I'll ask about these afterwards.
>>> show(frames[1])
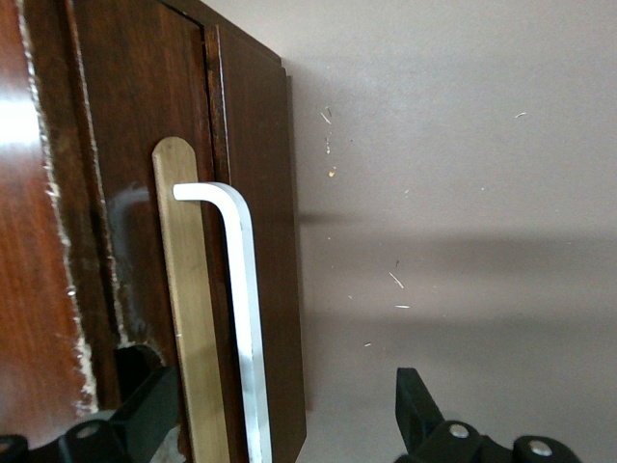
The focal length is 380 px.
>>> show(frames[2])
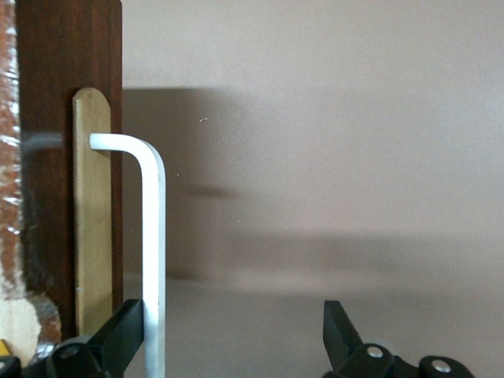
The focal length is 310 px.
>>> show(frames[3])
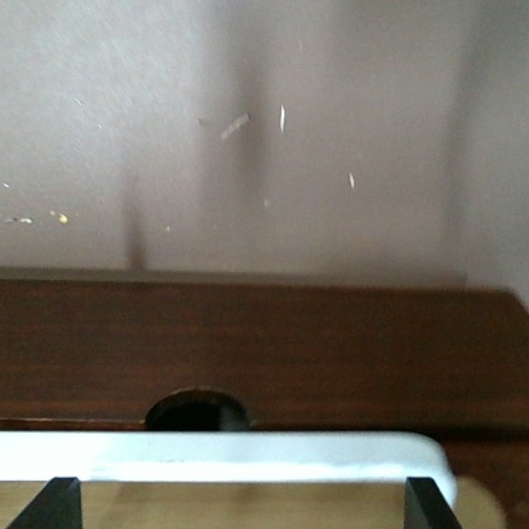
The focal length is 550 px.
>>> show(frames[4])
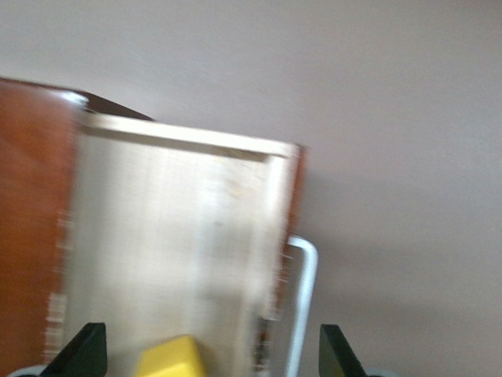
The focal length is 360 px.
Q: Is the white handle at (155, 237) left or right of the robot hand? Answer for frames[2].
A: I'd say left.
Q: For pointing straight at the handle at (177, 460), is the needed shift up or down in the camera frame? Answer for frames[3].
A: Up, toward the handle at (177, 460).
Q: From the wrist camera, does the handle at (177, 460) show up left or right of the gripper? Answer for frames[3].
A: It's left for the handle at (177, 460).
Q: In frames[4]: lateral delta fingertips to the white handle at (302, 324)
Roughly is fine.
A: Roughly 7 cm right for the white handle at (302, 324).
